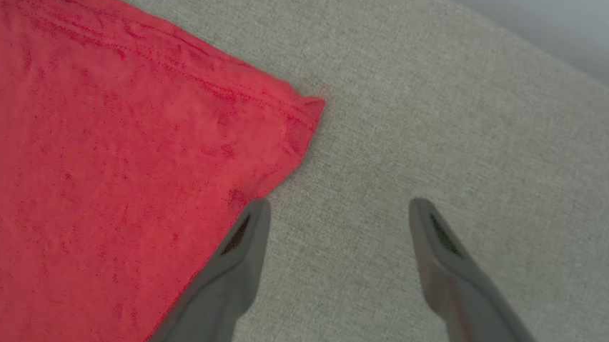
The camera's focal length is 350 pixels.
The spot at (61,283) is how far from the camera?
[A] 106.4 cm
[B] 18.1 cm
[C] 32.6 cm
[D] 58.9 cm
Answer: B
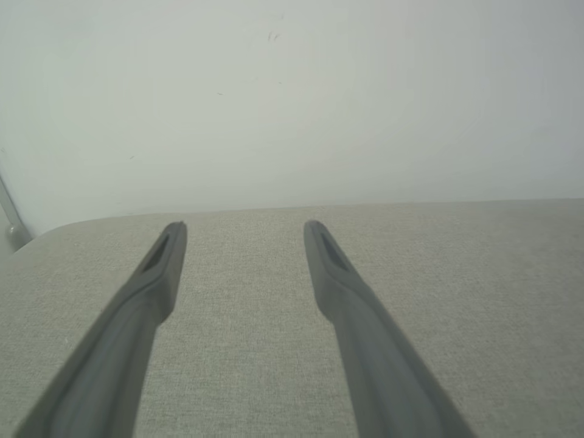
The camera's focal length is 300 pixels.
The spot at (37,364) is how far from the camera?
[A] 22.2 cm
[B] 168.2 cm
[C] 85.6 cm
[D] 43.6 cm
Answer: A
